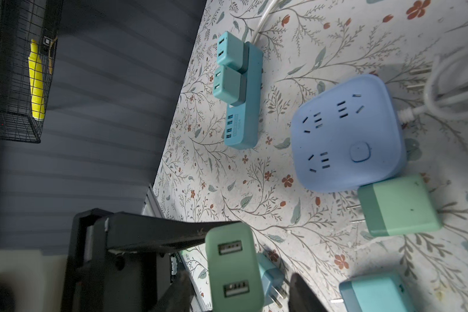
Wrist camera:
> If a radar at the camera scanned the scene, which of the teal plug at pixel [235, 281] or the blue socket block at pixel [272, 274] would give the shorter echo delay?
the teal plug
> To bring the camera into contact with one of the blue socket block at pixel [272, 274] or the teal plug at pixel [235, 281], which needs more travel?
the blue socket block
